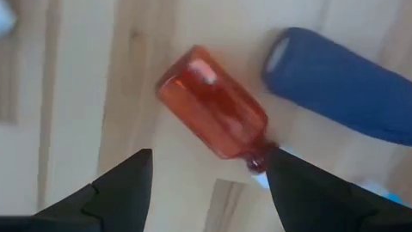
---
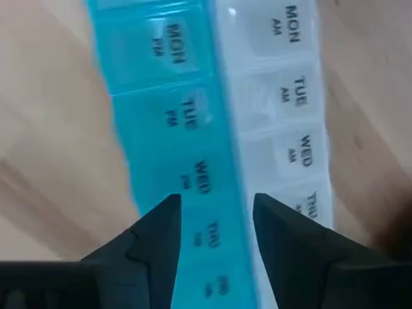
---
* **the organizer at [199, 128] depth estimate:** 108 mm
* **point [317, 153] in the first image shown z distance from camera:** 213 mm
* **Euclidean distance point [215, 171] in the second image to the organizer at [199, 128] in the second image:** 18 mm
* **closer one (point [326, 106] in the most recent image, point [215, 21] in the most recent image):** Point [215, 21] in the most recent image
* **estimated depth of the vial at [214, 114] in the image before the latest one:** 168 mm
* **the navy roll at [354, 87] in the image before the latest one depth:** 160 mm
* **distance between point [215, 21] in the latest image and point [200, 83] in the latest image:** 23 mm
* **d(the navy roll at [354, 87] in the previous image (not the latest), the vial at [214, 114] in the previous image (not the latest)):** 79 mm
